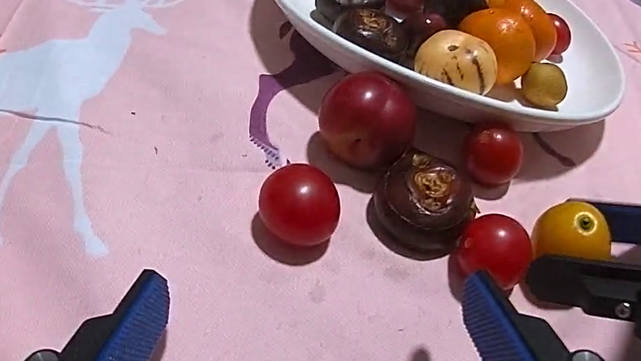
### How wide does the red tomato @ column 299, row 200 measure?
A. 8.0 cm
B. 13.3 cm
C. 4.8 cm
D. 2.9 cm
D.

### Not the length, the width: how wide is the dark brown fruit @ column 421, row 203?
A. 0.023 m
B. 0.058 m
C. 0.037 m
C.

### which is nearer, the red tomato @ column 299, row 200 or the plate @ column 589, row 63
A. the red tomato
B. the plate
A.

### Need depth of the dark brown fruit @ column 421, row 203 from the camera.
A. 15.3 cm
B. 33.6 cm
A.

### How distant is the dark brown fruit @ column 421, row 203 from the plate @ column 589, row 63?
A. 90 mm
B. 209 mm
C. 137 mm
B.

